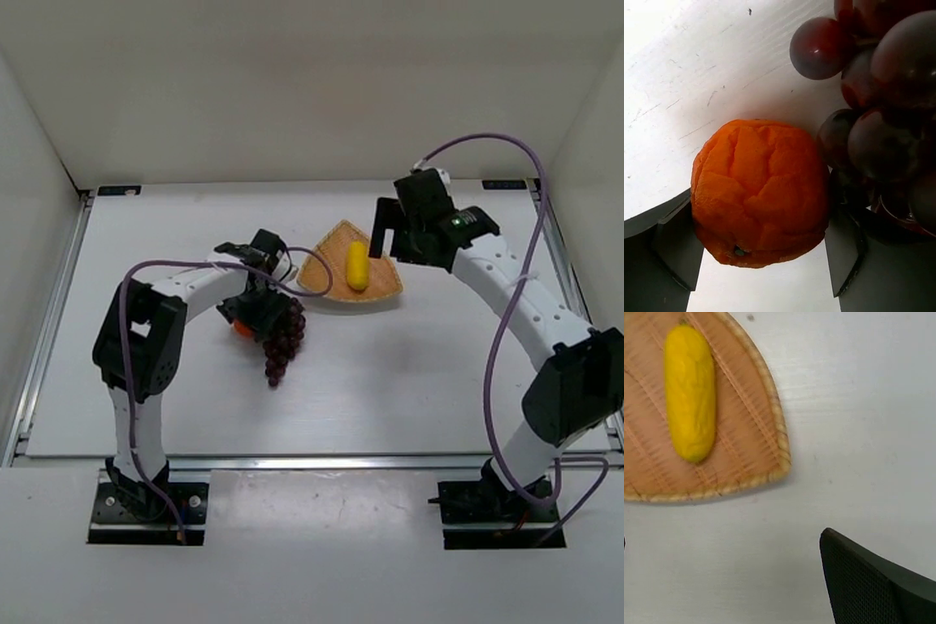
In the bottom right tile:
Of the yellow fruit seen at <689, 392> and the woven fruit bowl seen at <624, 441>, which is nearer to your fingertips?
The yellow fruit.
